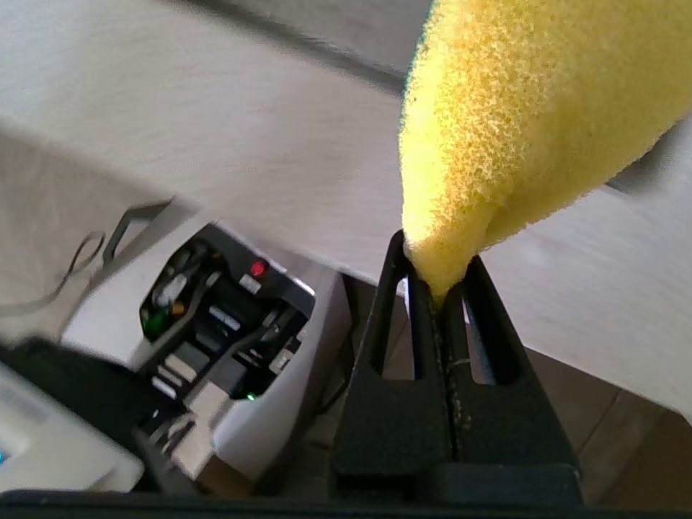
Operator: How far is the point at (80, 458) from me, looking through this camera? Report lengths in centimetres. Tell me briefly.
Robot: Close to 35.9 cm.
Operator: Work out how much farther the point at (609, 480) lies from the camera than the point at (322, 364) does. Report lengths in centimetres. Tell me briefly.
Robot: The point at (609, 480) is 18.8 cm farther back.
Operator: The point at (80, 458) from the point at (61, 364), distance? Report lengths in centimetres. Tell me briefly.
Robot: It's about 14.2 cm.
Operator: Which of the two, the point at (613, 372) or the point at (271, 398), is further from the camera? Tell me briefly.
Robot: The point at (271, 398), by depth.
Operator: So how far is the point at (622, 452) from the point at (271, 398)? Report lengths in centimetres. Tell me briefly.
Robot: Looks like 98.6 cm.
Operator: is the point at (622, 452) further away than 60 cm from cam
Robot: Yes.
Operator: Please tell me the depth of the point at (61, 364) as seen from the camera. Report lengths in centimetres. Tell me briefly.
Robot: Close to 47.0 cm.
